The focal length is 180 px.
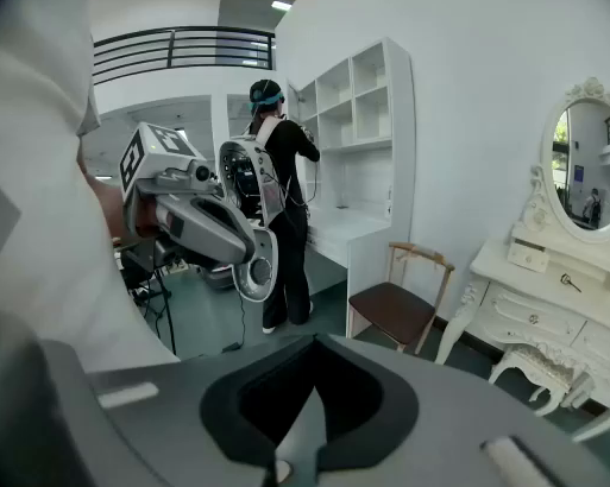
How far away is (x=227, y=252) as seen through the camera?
14.8cm

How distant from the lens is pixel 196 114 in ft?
9.699

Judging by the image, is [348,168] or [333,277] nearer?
[348,168]

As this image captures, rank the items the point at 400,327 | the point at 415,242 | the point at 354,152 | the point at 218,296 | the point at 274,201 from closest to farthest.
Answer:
the point at 400,327
the point at 274,201
the point at 415,242
the point at 354,152
the point at 218,296

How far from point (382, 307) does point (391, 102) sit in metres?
1.172

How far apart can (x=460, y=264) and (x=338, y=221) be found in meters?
0.873

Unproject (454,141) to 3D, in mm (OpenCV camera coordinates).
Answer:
(874, -620, 784)

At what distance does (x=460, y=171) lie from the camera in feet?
2.640

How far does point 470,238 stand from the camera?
83.7 centimetres

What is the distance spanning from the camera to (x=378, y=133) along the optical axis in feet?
3.876

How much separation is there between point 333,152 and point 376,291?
122.9 cm

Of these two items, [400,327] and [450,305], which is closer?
[400,327]

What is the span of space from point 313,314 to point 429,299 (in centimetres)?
94.6

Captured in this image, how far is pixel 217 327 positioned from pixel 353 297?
1.156m

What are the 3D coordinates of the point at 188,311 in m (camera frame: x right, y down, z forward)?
(-1.149, 0.654, 1.530)

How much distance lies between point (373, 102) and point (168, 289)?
281.4cm

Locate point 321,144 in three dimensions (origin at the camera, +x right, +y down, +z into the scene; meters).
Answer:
(0.137, -0.877, 1.470)

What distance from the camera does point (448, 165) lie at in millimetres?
860

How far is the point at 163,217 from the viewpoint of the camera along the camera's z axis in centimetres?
14.9

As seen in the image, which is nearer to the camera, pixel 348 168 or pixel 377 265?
pixel 377 265

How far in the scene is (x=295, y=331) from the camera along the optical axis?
126.3 cm

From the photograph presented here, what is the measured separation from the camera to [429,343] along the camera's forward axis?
0.990 meters

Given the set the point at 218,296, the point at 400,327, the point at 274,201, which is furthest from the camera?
the point at 218,296
